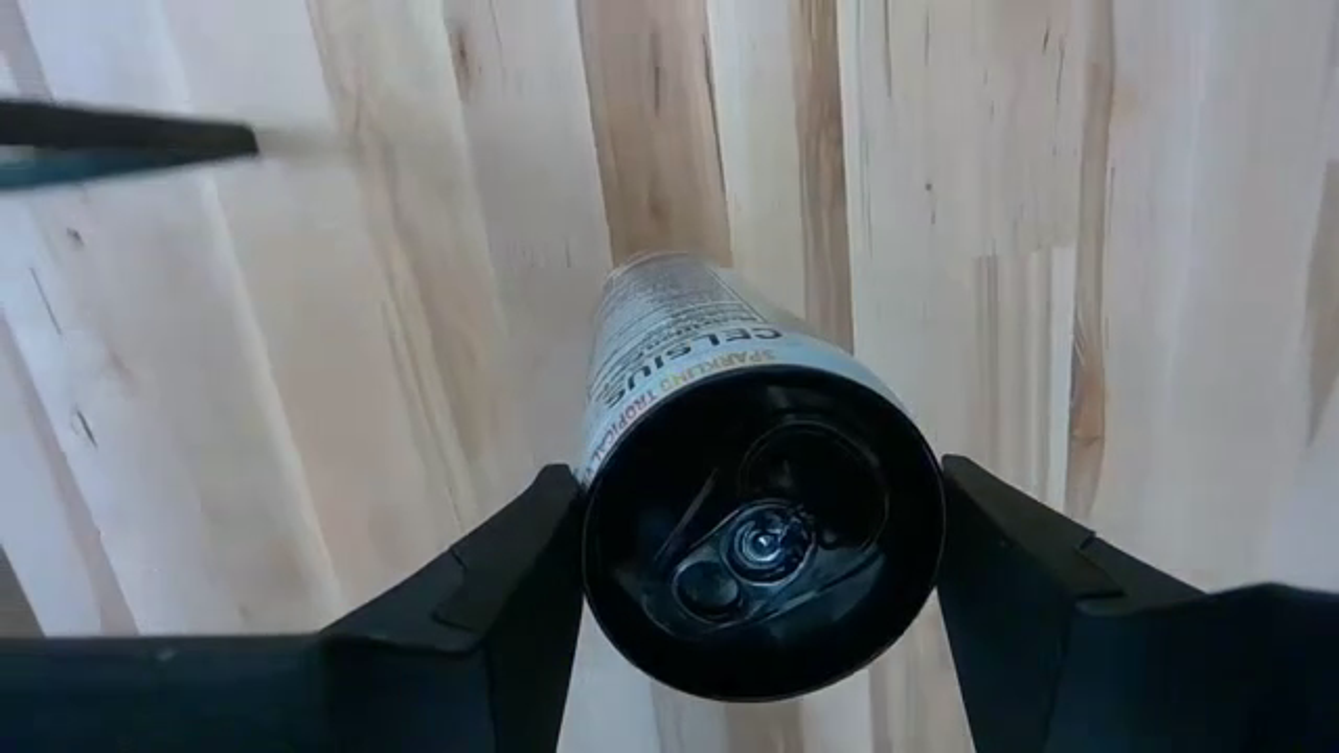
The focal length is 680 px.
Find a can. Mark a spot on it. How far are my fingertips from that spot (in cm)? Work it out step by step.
Where the fingertips would meet: pixel (736, 500), depth ≈ 11.0 cm
Can: pixel (760, 469), depth ≈ 9.5 cm
Ahead = object depth − fingertip depth = 9.5 − 11.0 = -1.5 cm
Right of the fingertips ≈ 0.2 cm
Down from the fingertips ≈ -0.7 cm
Distance = √(ahead² + right² + down²) = √((-1.5)² + 0.2² + (-0.7)²) = 1.7 cm
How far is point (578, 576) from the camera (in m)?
0.093
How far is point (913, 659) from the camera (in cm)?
31.1
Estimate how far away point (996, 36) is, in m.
0.236
